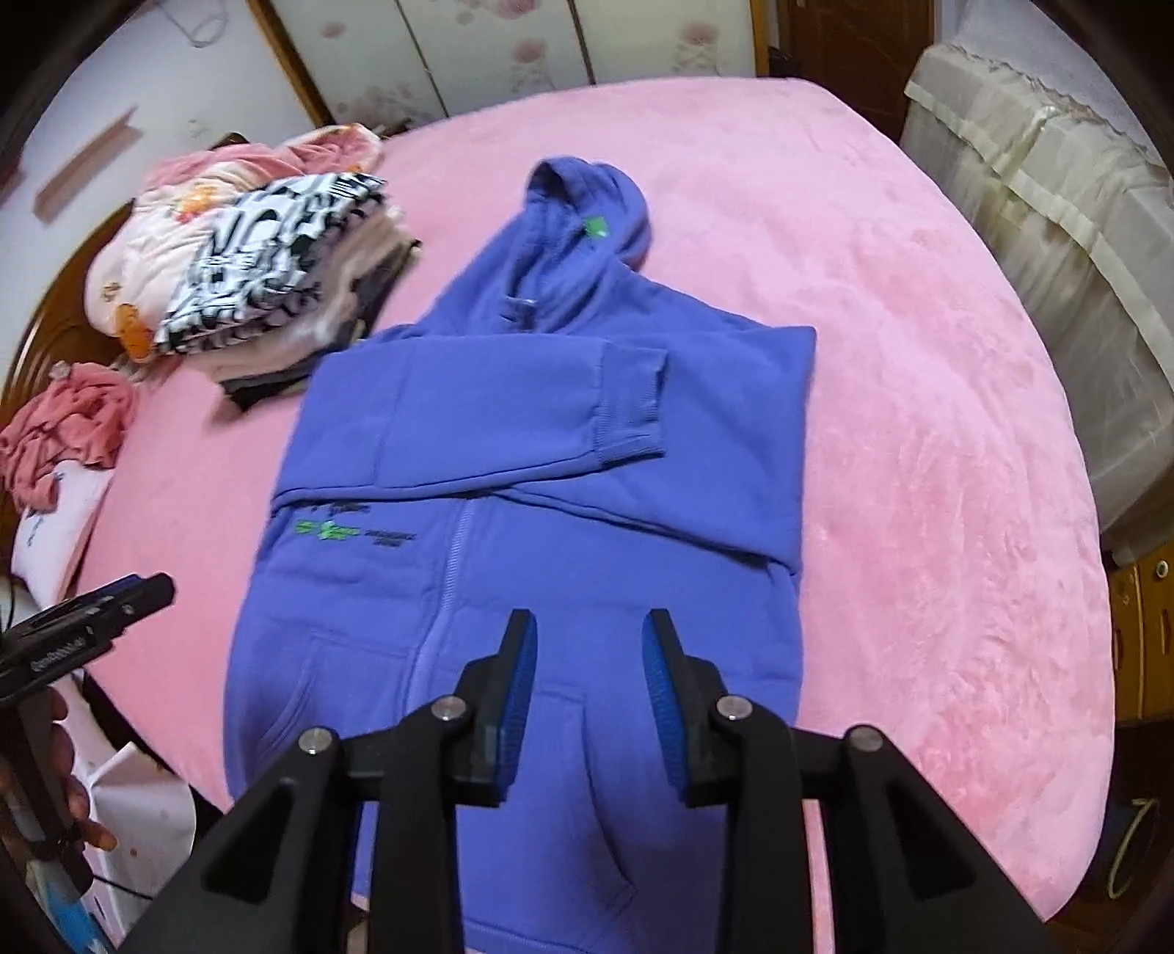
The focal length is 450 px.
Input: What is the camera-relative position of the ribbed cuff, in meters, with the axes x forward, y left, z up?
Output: (0.329, -0.028, 0.070)
